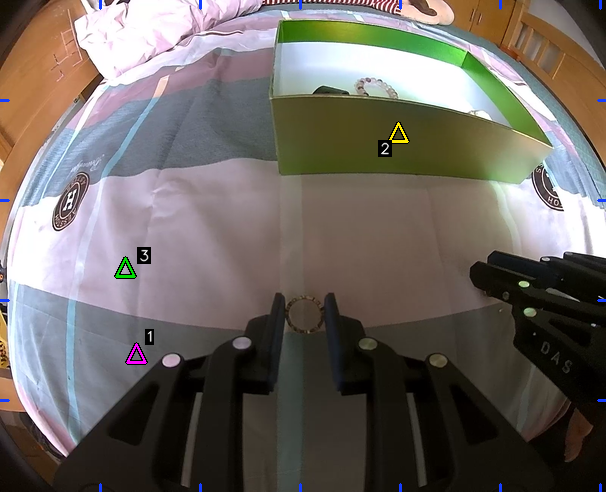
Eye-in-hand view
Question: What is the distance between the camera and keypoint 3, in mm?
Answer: Roughly 145 millimetres from the viewpoint.

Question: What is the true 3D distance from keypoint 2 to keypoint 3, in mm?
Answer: About 224 millimetres apart.

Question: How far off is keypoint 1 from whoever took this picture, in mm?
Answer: 120 millimetres.

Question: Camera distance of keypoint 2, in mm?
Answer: It's roughly 134 millimetres from the lens.

